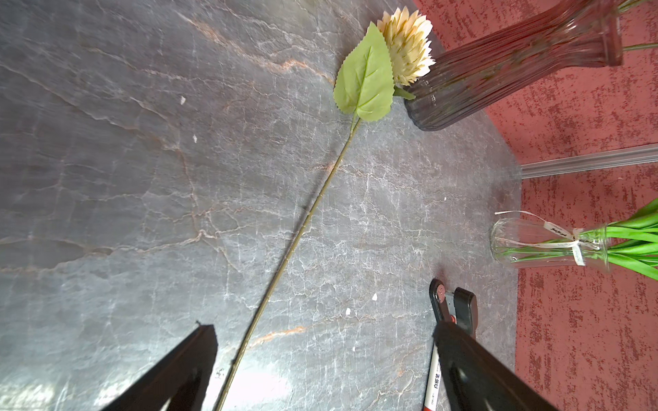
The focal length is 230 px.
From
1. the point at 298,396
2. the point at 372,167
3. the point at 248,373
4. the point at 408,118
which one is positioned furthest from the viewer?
the point at 408,118

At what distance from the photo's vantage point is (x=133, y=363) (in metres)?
0.16

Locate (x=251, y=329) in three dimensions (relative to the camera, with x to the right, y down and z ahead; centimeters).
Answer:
(-6.6, 10.3, 20.3)

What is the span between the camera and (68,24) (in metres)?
0.15

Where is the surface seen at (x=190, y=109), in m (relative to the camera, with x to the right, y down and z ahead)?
(-0.111, -0.073, 0.189)

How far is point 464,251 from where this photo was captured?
472 mm

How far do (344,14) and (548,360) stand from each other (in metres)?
0.89

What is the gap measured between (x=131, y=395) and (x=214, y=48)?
230 mm

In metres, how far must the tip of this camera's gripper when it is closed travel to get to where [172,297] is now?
0.14

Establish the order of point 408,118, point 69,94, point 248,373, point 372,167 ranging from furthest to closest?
1. point 408,118
2. point 372,167
3. point 248,373
4. point 69,94

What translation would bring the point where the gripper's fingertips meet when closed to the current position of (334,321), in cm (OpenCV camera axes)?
(1.0, 7.5, 16.8)

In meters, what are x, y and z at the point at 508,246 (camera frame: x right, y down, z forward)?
(0.412, 0.089, 0.522)

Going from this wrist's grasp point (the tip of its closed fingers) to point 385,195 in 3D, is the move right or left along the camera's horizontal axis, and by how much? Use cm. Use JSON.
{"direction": "right", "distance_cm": 8.4}

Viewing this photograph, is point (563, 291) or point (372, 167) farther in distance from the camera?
point (563, 291)

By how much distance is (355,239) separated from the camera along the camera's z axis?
0.29m

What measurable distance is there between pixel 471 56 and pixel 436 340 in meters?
0.34

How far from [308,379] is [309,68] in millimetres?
317

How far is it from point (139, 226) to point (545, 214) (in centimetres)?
98.5

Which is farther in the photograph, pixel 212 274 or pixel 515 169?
pixel 515 169

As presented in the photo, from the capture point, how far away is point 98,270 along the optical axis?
151mm

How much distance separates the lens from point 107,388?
5.90 inches

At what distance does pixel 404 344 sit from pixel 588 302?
615 mm

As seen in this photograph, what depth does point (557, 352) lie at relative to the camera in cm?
60.3

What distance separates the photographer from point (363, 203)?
30.3 centimetres

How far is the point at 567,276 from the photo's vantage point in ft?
2.08

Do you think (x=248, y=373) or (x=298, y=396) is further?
(x=298, y=396)

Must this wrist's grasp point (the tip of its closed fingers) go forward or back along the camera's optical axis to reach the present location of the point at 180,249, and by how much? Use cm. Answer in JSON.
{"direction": "forward", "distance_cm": 8.3}
